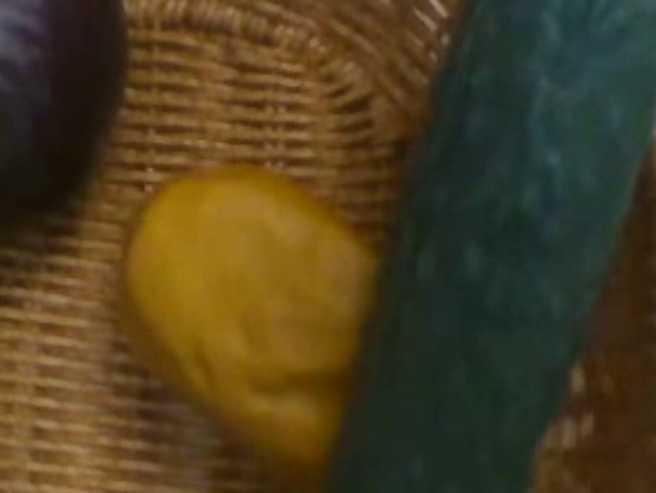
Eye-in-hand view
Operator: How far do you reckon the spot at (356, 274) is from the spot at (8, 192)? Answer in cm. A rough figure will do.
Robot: Around 8 cm, point to point.
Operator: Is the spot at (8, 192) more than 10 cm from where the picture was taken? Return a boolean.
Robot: True
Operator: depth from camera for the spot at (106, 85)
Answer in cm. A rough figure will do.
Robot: About 32 cm.
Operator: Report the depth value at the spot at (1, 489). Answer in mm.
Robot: It's 341 mm away.
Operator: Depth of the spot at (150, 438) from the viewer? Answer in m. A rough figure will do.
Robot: Depth: 0.34 m.
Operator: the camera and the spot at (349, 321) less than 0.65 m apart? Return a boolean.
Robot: True
